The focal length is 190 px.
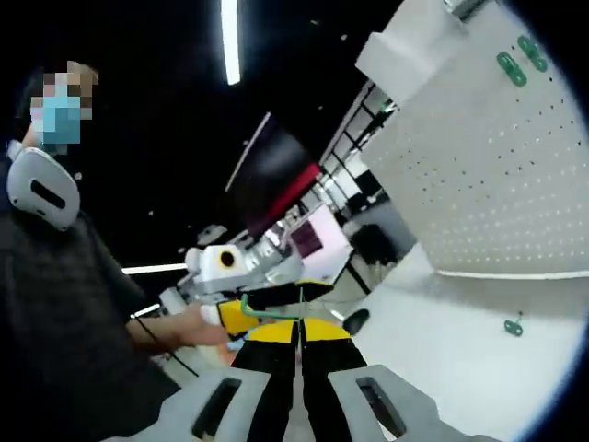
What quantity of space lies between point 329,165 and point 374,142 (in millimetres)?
5725

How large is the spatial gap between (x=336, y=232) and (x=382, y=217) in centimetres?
184.5

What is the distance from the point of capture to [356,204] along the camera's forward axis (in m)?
2.928

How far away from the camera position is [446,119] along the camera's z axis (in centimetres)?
18.6

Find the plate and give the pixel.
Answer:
(498, 183)

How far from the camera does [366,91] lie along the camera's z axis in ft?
9.654

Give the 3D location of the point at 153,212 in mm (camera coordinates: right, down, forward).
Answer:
(-2508, -276, 2702)

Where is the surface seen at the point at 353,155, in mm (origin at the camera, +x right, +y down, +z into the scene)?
(1455, -1900, 4689)

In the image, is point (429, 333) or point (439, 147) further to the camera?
point (429, 333)

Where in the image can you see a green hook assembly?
[254,313]

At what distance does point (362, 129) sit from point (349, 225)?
240.2cm

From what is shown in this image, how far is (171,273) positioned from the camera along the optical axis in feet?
14.722

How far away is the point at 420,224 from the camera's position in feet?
1.266

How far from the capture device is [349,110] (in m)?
3.628

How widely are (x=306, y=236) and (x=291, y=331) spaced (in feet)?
2.934

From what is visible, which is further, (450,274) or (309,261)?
(309,261)

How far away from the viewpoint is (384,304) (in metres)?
0.491

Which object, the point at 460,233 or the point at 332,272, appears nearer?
the point at 460,233

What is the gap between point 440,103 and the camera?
0.583 feet
